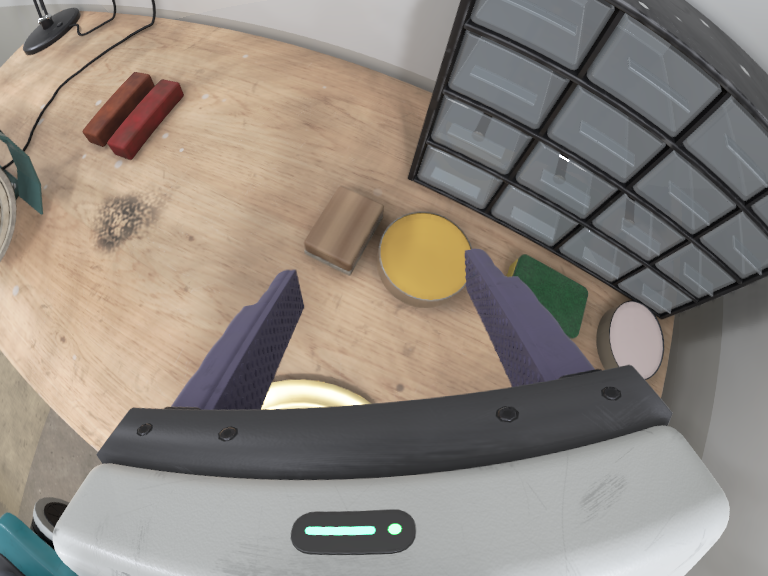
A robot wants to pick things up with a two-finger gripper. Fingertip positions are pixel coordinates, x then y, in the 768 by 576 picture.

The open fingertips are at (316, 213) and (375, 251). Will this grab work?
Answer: Yes

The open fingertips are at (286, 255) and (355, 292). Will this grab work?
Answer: No

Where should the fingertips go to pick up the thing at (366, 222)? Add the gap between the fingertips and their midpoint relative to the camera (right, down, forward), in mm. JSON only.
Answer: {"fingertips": [[314, 217], [376, 248]], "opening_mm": 76, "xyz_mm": [-42, -59, 401]}

